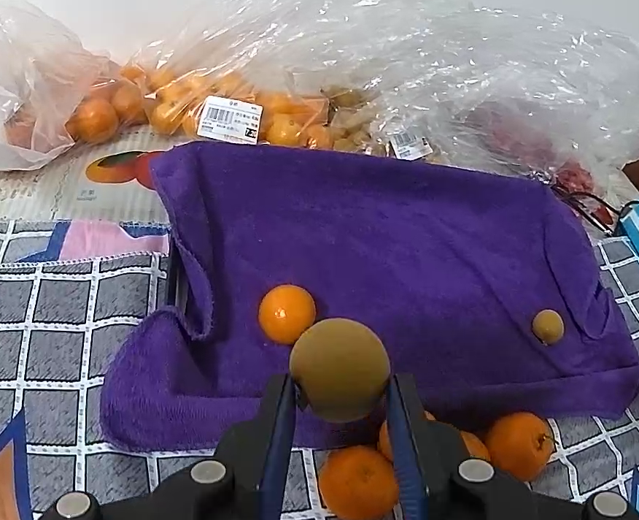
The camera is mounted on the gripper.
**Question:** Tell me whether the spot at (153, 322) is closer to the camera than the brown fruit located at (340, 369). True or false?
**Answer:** false

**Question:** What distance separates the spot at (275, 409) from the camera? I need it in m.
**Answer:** 0.099

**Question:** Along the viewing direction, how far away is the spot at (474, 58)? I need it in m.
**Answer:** 0.341

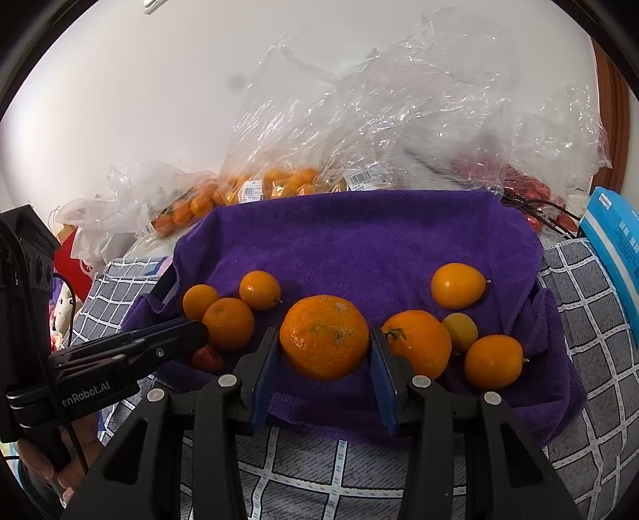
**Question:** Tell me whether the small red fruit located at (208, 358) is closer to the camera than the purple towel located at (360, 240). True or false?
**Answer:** true

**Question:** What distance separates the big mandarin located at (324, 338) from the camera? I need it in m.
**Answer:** 0.100

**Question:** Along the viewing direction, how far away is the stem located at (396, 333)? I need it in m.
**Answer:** 0.118

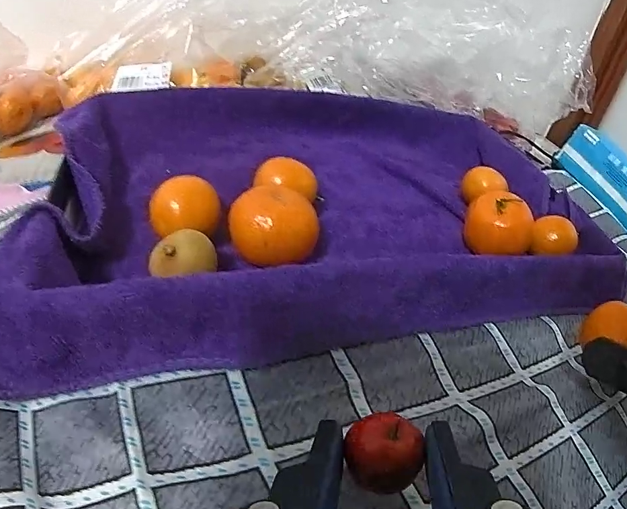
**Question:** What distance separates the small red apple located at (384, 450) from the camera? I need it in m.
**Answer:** 0.099

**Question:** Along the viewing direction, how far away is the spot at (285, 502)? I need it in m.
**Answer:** 0.075

